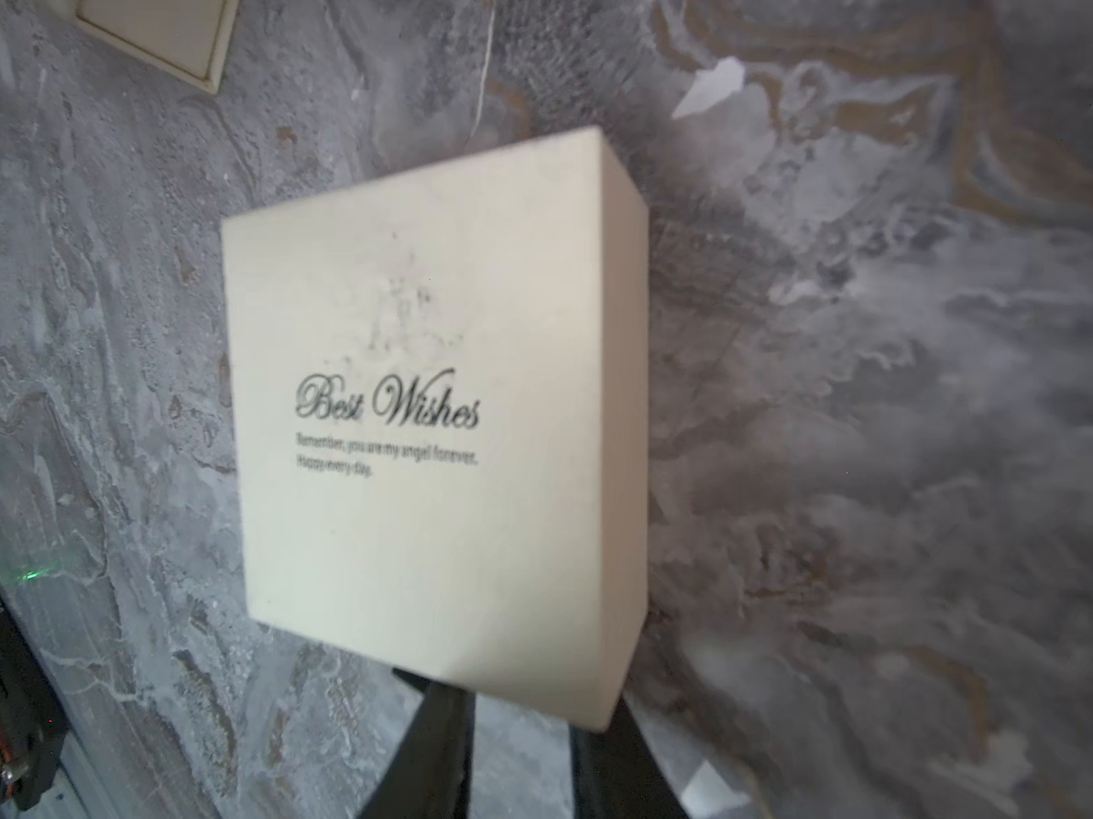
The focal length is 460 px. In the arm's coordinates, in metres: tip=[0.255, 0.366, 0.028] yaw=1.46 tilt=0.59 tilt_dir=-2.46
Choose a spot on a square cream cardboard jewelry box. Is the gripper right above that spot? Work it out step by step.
Square cream cardboard jewelry box: at (440, 297)
Where the gripper would land: (555, 630)
Offset right in the image ≈ -0.007 m
Offset up in the image ≈ 0.068 m
Image right, in the arm's axes = (cos(yaw), sin(yaw)) = (cos(1.46), sin(1.46)) = (0.111, 0.994)
Image up, in the arm's axes = (-sin(yaw), cos(yaw)) = (-0.994, 0.111)
Move = offset right × image right + offset up × image up = -0.007 × (0.111, 0.994) + 0.068 × (-0.994, 0.111) = (-0.068, 0.001) m
Target = tip + move = (0.255, 0.366) + (-0.068, 0.001) = (0.187, 0.367) m
Length of the move = √((-0.068)² + 0.001²) = 0.068 m
Lined up (within 0.02 m)? 0.068 ≥ 0.02, so no
